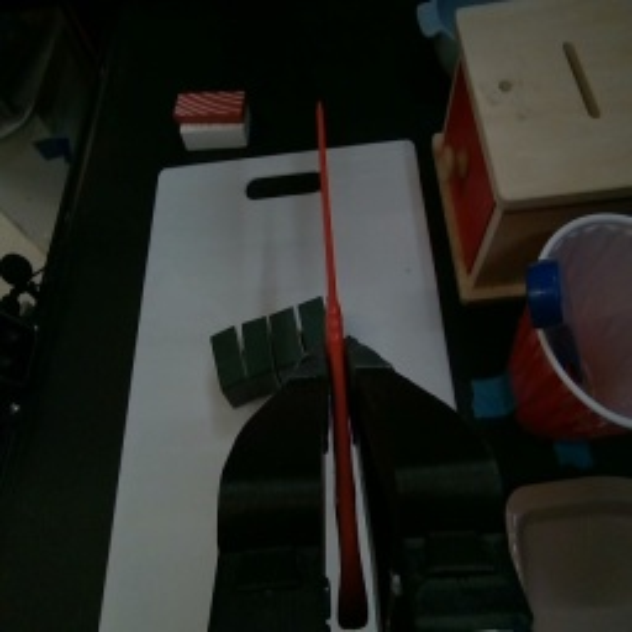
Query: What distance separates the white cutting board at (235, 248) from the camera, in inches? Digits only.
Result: 15.2
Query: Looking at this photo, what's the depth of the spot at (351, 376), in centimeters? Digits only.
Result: 11.4
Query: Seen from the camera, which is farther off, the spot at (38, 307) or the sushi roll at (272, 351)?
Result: spot at (38, 307)
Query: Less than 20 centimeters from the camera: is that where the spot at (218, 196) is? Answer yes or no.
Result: No.
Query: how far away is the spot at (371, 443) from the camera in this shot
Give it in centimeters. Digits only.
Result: 9.1
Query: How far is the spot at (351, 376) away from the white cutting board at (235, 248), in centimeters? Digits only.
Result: 29.4
